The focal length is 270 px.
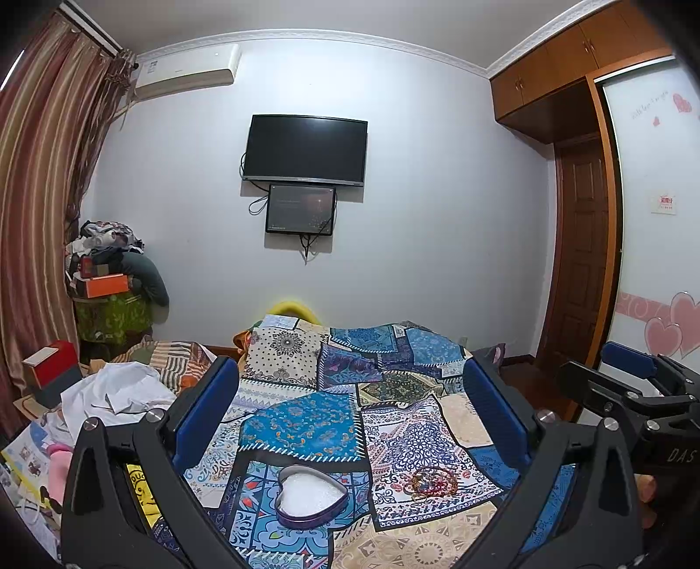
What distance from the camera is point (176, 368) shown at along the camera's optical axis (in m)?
0.90

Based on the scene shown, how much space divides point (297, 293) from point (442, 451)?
55.98 inches

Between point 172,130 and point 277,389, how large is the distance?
6.106 ft

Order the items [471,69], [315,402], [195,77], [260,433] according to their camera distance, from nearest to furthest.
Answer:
1. [260,433]
2. [315,402]
3. [195,77]
4. [471,69]

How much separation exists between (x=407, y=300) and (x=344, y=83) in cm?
158.1

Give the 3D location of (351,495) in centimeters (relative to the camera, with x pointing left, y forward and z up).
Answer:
(0.0, 30.4, -31.2)

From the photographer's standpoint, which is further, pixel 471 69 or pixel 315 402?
pixel 471 69

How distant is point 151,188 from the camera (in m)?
1.41

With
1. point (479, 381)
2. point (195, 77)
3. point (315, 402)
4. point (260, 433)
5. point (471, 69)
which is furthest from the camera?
point (471, 69)

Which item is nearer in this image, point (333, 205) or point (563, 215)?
point (333, 205)

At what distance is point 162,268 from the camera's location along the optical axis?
150.4 centimetres

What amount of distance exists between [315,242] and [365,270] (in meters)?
0.36

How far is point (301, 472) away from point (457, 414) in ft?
1.11

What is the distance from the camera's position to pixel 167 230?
4.840ft

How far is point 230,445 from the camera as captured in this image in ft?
1.22

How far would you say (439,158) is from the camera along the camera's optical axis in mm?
1671

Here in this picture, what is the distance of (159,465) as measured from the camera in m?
0.04

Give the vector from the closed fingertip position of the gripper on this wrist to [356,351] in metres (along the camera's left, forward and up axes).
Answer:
(-0.019, 0.812, -0.211)

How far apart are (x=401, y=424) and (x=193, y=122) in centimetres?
204.2

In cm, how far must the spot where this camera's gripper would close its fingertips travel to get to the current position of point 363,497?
30.8

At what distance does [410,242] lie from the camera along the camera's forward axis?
1732 mm

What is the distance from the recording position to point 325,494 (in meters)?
0.28

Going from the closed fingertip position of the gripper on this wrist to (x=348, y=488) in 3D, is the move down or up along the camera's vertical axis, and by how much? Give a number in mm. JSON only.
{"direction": "down", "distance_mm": 275}

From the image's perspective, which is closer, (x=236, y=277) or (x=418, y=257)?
(x=236, y=277)

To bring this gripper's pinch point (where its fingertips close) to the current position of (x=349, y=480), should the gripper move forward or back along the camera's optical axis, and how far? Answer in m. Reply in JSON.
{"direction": "forward", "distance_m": 0.205}

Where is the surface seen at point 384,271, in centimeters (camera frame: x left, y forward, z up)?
(-21.8, 173.8, 7.1)

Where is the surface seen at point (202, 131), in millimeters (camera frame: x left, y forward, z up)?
(1007, 1406, 1024)
